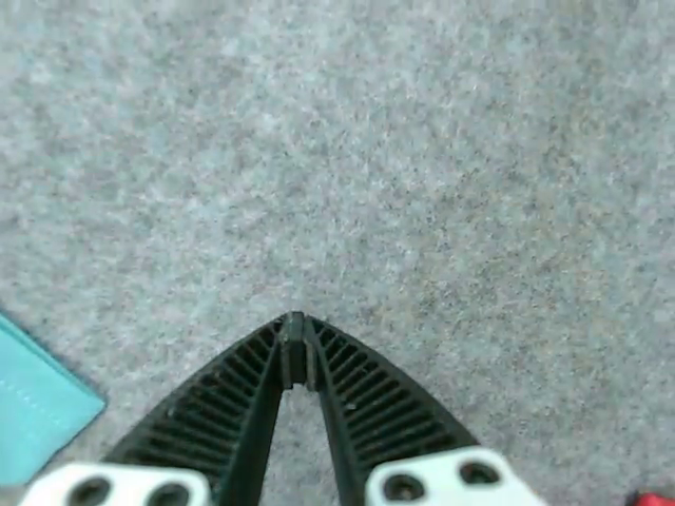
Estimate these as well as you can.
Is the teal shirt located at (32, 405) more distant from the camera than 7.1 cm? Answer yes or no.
Yes.
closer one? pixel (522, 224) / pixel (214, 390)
Pixel (214, 390).
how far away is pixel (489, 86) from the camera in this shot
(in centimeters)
13.2 cm.
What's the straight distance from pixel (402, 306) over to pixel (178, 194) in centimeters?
6.8 cm.
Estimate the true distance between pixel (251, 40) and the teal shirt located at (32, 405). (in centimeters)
10.9 cm.
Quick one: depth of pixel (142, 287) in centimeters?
12.7 cm.
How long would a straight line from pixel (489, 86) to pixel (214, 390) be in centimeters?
10.5 cm.
